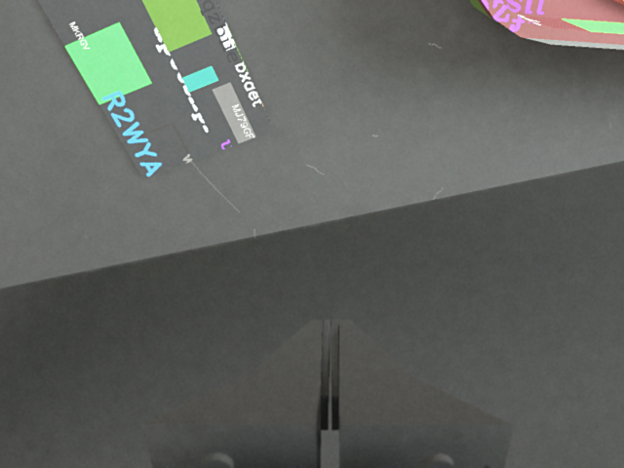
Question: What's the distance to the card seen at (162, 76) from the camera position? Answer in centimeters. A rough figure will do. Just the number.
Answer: 20

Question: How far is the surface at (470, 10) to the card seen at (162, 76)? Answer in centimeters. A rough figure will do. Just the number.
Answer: 11

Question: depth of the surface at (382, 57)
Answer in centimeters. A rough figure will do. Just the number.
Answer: 19

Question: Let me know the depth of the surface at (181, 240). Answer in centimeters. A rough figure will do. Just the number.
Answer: 23

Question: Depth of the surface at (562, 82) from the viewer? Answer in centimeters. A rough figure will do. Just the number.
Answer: 19

